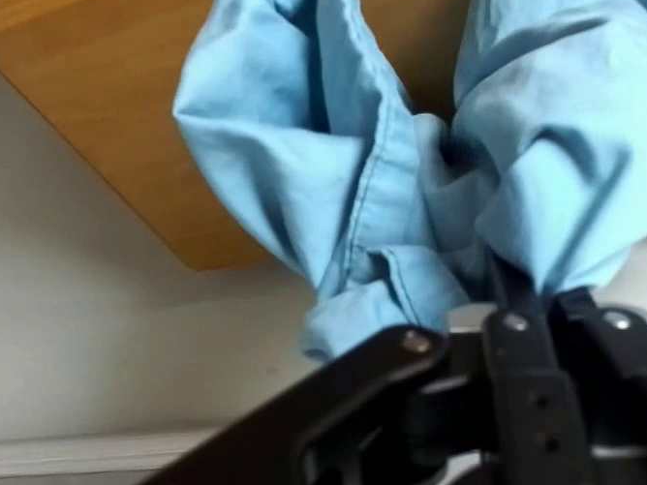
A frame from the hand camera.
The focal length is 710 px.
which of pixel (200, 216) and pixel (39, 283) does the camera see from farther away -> pixel (39, 283)
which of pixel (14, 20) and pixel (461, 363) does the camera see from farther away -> pixel (14, 20)
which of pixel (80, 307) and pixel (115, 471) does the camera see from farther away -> pixel (80, 307)
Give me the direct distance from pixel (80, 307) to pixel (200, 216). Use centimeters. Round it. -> 20
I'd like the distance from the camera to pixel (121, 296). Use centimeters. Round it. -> 63
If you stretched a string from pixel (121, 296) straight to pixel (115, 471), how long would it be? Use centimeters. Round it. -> 17
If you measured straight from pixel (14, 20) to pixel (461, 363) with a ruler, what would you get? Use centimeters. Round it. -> 36
